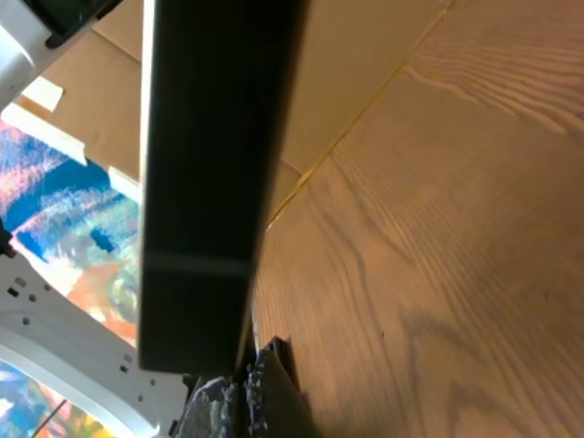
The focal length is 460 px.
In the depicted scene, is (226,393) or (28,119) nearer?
(226,393)

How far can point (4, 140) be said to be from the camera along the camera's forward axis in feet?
2.636

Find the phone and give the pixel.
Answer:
(205, 156)

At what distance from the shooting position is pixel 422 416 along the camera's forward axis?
38.6 cm

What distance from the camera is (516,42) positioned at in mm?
585

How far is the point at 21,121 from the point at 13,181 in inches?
5.04

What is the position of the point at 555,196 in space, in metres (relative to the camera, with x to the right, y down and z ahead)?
(0.216, -0.019, 0.409)

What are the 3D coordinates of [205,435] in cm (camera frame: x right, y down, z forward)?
(-1.3, 3.2, 6.5)

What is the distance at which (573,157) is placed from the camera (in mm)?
418

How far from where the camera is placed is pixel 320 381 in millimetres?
521

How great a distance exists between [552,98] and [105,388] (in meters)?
0.495

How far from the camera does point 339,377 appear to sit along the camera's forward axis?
497 millimetres

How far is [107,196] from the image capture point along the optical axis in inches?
34.51

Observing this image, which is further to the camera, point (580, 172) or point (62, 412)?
point (62, 412)

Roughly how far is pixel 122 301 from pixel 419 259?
71.8 cm

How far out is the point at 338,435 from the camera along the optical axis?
44.9cm

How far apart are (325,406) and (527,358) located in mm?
217

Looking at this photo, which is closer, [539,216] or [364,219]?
[539,216]
